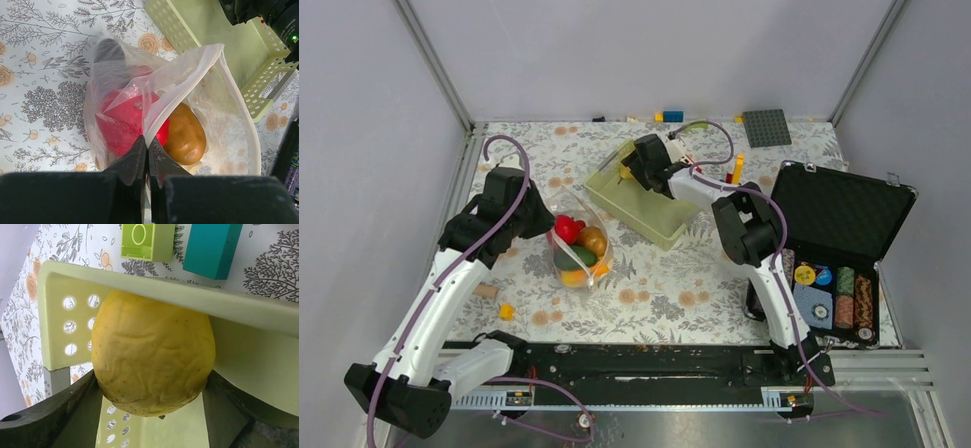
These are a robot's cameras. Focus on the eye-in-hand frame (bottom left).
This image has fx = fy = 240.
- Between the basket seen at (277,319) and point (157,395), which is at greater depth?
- It would be point (157,395).
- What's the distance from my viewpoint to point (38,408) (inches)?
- I'd estimate 3 in.
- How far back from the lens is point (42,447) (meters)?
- Depth: 0.07 m.
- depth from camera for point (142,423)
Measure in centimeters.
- The camera is 22 cm from point (142,423).
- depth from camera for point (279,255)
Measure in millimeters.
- I'd say 120 mm.
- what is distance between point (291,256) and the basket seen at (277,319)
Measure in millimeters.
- I'd say 83 mm.
